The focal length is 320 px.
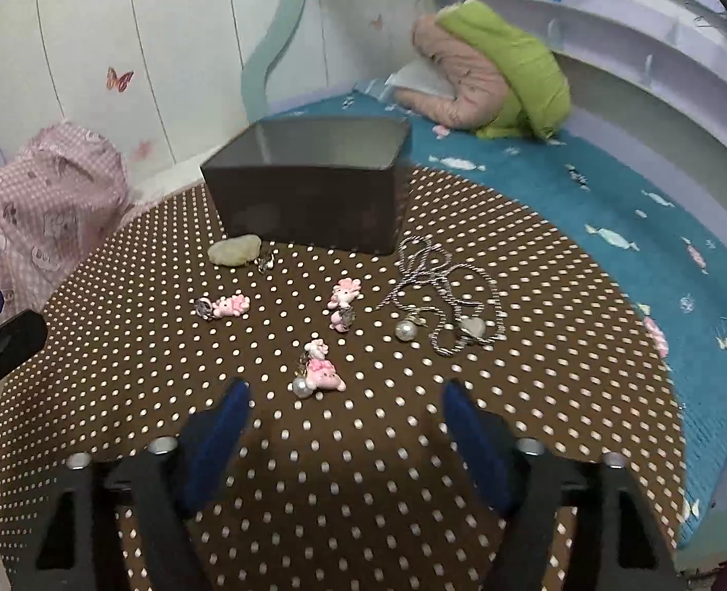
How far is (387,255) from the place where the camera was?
0.23 meters

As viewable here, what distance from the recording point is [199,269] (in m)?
0.23

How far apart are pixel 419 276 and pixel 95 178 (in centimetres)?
111.7

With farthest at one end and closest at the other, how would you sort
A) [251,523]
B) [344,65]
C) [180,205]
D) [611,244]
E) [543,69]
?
[344,65]
[543,69]
[611,244]
[180,205]
[251,523]

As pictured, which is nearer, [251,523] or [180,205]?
[251,523]

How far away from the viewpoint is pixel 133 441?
0.453 feet

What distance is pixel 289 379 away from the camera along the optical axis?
0.546 feet

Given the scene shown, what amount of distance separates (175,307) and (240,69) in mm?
1349

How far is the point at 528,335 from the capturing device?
0.574 ft

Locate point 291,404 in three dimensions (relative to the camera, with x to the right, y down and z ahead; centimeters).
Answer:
(-3.7, 5.7, 15.7)

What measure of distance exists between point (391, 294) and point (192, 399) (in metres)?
0.14

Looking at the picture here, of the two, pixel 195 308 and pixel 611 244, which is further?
pixel 611 244

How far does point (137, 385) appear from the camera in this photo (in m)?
0.16

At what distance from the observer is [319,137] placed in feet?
0.70

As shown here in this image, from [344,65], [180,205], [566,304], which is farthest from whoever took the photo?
[344,65]

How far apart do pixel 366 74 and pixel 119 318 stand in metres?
1.65

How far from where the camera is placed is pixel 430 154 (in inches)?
36.49

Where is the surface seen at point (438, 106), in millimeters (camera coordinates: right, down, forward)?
(294, -718, 1047)

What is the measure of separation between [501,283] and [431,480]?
0.13 metres

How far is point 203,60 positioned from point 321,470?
1.46 meters

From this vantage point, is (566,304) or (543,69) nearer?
(566,304)

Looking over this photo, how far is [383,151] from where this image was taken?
188 millimetres

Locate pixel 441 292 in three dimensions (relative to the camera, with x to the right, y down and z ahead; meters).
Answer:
(0.050, -0.002, 0.199)
